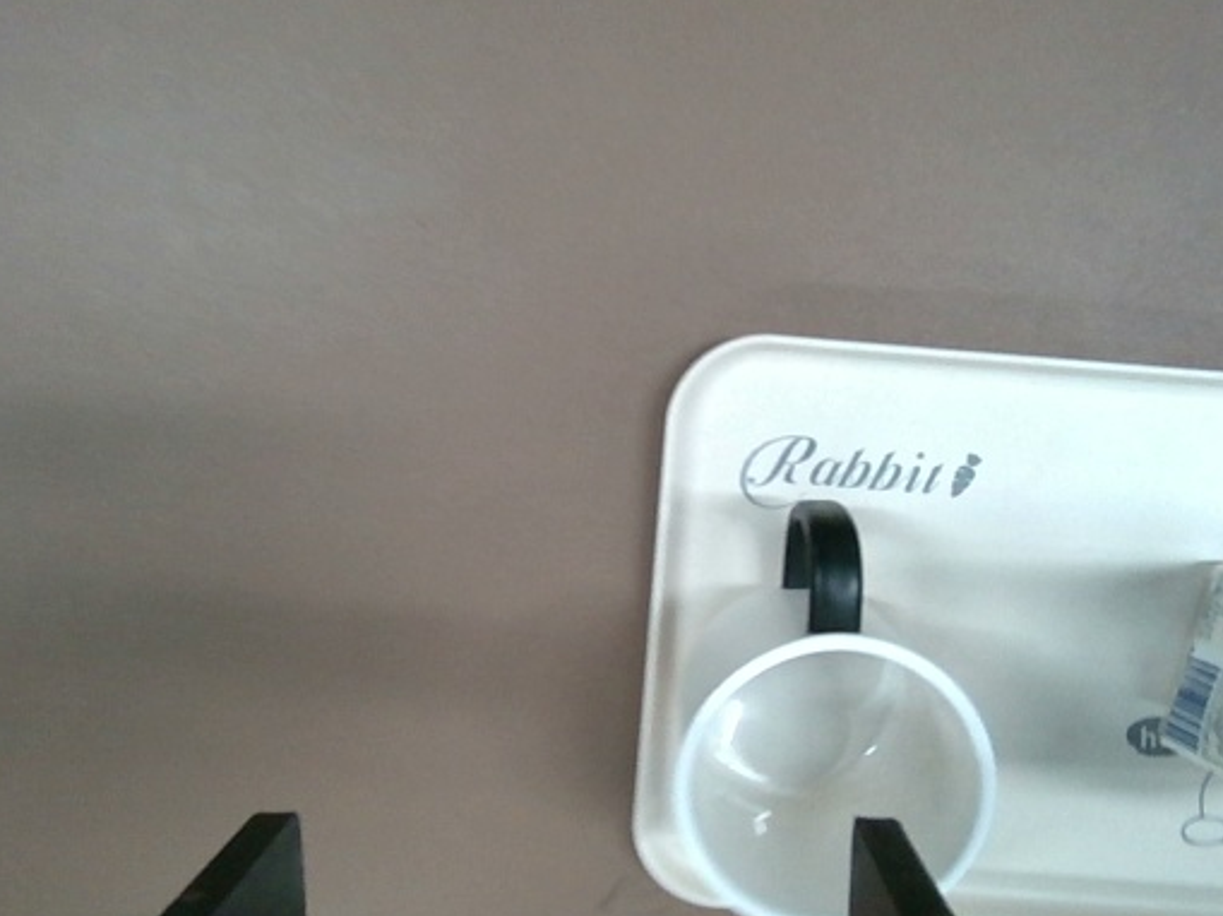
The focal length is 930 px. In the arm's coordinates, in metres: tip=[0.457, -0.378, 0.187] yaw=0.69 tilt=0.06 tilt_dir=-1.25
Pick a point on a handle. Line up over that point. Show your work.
Handle: at (822, 563)
Where the gripper would land: (618, 606)
Gap right in the image ≈ 0.064 m
Gap up in the image ≈ 0.030 m
Image right, in the arm's axes = (cos(yaw), sin(yaw)) = (cos(0.69), sin(0.69)) = (0.771, 0.637)
Image up, in the arm's axes = (-sin(yaw), cos(yaw)) = (-0.637, 0.771)
Move = gap right · image right + gap up · image up = 0.064 · (0.771, 0.637) + 0.030 · (-0.637, 0.771) = (0.030, 0.064) m
New position = tip + move = (0.457, -0.378) + (0.030, 0.064) = (0.487, -0.314) m
Length of the move = √(0.030² + 0.064²) = 0.071 m
Lined up already (within 0.02 m)? 0.071 ≥ 0.02, so no
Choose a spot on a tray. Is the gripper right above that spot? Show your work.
Tray: at (1046, 506)
Where the gripper would land: (618, 606)
Gap right in the image ≈ 0.160 m
Gap up in the image ≈ 0.037 m
Image right, in the arm's axes = (cos(yaw), sin(yaw)) = (cos(0.69), sin(0.69)) = (0.771, 0.637)
Image up, in the arm's axes = (-sin(yaw), cos(yaw)) = (-0.637, 0.771)
Move = gap right · image right + gap up · image up = 0.160 · (0.771, 0.637) + 0.037 · (-0.637, 0.771) = (0.100, 0.130) m
New position = tip + move = (0.457, -0.378) + (0.100, 0.130) = (0.557, -0.248) m
Length of the move = √(0.100² + 0.130²) = 0.164 m
Lined up (within 0.02 m)? 0.164 ≥ 0.02, so no
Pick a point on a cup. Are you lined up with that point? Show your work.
Cup: at (827, 727)
Where the gripper would land: (618, 606)
Gap right in the image ≈ 0.080 m
Gap up in the image ≈ -0.048 m
Image right, in the arm's axes = (cos(yaw), sin(yaw)) = (cos(0.69), sin(0.69)) = (0.771, 0.637)
Image up, in the arm's axes = (-sin(yaw), cos(yaw)) = (-0.637, 0.771)
Move = gap right · image right + gap up · image up = 0.080 · (0.771, 0.637) + (-0.048) · (-0.637, 0.771) = (0.092, 0.014) m
New position = tip + move = (0.457, -0.378) + (0.092, 0.014) = (0.549, -0.364) m
Length of the move = √(0.092² + 0.014²) = 0.093 m
Lined up (within 0.02 m)? 0.093 ≥ 0.02, so no
